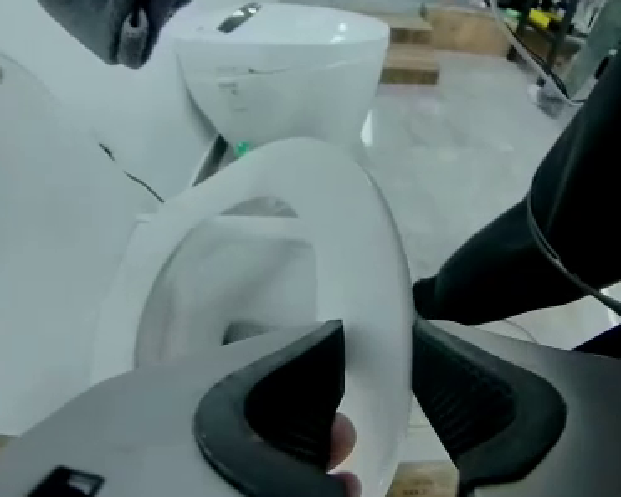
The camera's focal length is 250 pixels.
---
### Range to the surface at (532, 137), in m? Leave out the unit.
0.744

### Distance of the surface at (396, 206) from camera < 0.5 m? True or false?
false

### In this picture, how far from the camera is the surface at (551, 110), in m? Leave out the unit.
0.754

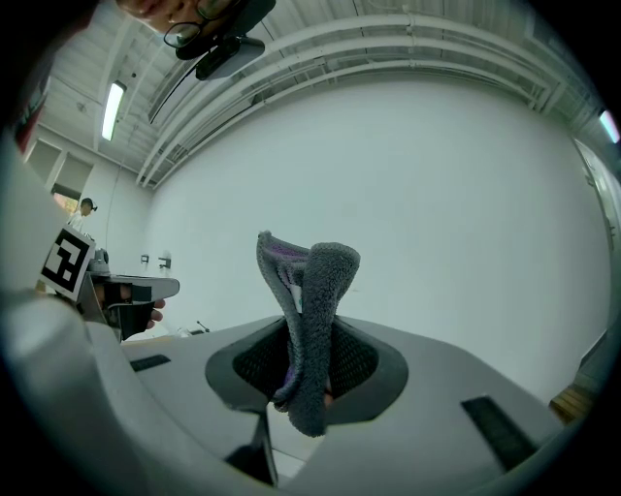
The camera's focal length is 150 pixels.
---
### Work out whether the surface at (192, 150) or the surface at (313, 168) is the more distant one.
surface at (192, 150)

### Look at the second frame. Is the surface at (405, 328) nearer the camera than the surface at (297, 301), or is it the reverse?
surface at (297, 301)

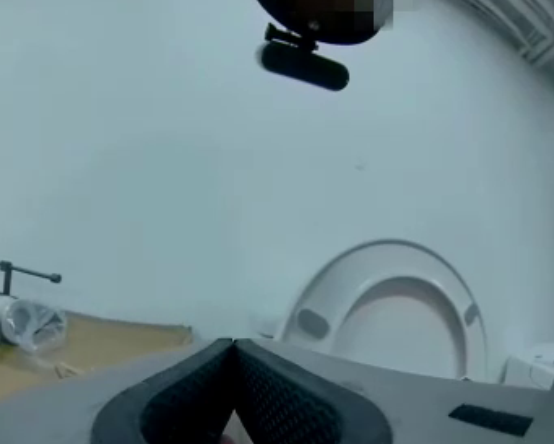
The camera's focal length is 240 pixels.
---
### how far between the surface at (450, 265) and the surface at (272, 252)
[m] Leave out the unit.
0.320

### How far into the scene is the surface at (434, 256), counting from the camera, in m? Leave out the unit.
0.352

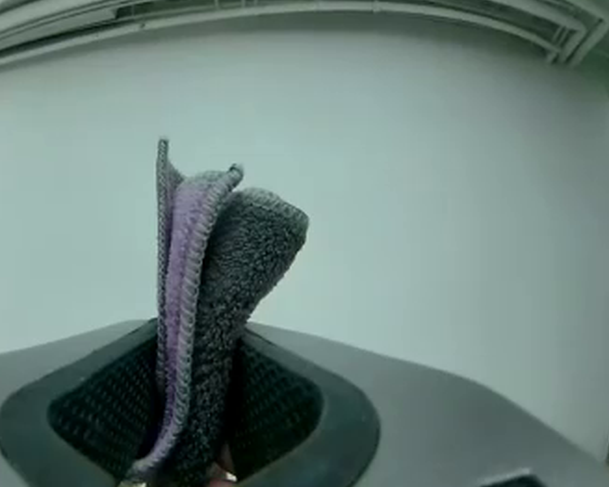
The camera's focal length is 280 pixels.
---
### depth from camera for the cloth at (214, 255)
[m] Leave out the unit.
0.091

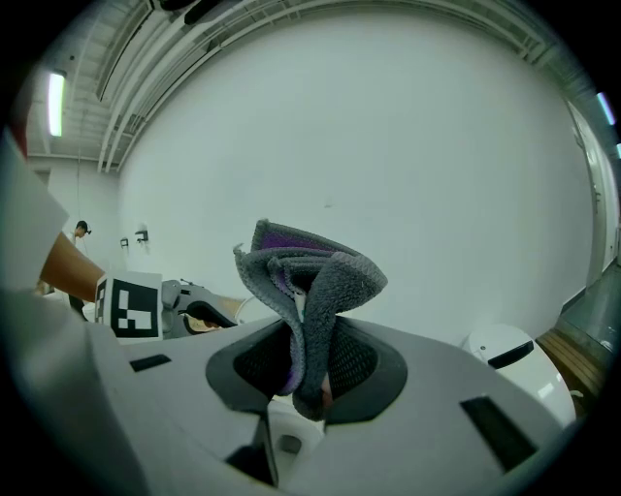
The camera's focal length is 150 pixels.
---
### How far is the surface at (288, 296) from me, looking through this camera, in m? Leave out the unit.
0.094

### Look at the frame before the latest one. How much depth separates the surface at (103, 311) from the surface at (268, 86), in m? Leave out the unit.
0.316

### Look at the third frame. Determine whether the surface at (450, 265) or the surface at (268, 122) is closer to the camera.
surface at (450, 265)

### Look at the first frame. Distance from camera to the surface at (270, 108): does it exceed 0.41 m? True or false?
true

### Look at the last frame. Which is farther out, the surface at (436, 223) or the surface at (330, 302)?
surface at (436, 223)

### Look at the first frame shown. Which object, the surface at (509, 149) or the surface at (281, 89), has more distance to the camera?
surface at (509, 149)

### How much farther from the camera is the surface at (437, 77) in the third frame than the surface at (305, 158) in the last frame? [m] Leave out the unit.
0.358

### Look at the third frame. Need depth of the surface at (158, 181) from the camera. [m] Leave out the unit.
0.469

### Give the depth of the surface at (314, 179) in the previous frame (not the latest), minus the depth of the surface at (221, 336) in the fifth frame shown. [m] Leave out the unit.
1.001

